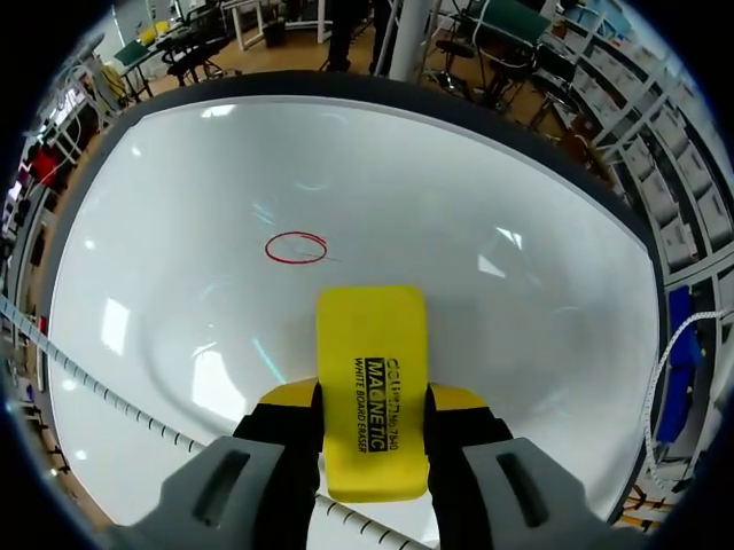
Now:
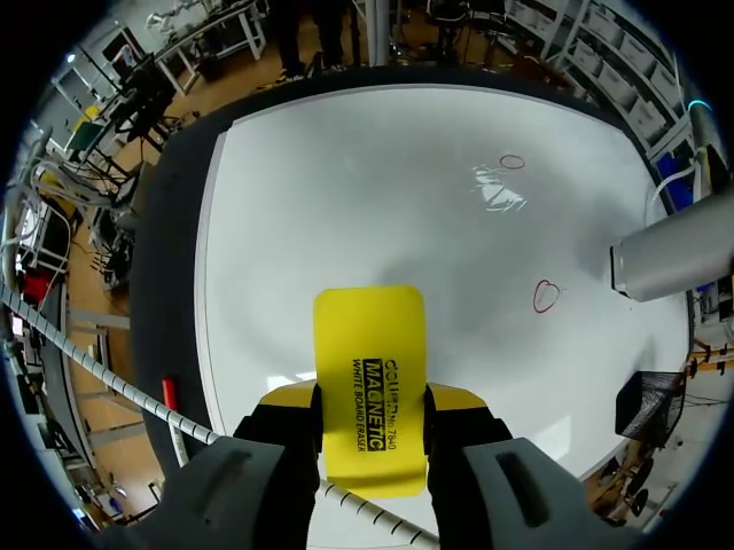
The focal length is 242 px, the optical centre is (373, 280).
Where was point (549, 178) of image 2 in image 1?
hidden
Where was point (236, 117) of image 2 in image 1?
[151, 112]
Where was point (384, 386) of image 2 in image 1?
moved
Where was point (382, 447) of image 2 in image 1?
moved
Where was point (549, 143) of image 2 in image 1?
[453, 227]
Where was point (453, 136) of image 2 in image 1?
[235, 184]
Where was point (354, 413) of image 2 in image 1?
moved
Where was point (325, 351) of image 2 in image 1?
moved
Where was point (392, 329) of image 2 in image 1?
moved
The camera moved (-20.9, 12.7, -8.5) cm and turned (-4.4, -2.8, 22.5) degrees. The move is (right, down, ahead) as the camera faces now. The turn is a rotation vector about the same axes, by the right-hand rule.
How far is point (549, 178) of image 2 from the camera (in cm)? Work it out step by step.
In image 1: hidden, so can't triangulate
Estimated depth ≈ 21.9 cm
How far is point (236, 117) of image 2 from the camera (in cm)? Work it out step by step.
In image 1: (151, 112)
Lens distortion: too large to triangulate
Estimated depth ≈ 26.8 cm
